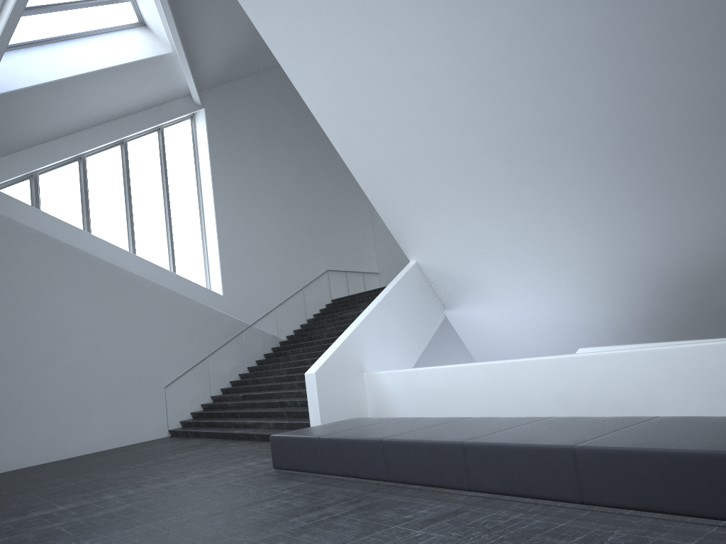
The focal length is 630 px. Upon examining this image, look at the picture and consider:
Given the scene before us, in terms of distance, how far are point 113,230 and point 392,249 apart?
11.4 m

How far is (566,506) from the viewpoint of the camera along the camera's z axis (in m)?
4.92

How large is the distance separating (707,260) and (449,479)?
707 cm

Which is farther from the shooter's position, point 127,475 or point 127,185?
point 127,185

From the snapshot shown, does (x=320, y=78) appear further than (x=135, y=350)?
No

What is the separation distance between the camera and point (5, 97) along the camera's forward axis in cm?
1260

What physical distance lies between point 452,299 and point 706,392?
981 cm

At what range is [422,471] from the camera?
20.2 feet

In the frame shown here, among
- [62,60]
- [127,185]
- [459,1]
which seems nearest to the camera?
[459,1]

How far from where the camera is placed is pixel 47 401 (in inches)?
547

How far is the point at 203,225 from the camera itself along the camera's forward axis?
1920 centimetres

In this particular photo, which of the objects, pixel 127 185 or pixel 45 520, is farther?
pixel 127 185

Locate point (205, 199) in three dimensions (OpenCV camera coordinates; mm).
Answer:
(-4805, -2224, 19238)

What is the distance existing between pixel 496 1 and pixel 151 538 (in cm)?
767

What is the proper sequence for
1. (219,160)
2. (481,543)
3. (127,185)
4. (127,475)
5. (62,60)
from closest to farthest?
1. (481,543)
2. (127,475)
3. (62,60)
4. (127,185)
5. (219,160)

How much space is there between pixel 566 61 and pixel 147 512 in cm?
787

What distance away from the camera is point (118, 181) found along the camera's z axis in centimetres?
1711

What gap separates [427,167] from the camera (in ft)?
41.5

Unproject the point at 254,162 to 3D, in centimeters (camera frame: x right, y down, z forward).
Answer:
(-359, -363, 2085)

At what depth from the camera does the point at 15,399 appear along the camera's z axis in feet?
43.8

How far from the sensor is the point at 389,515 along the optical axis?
572 centimetres

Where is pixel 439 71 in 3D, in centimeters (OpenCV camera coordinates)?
(123, -324, 1018)

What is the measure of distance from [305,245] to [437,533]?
1772 cm
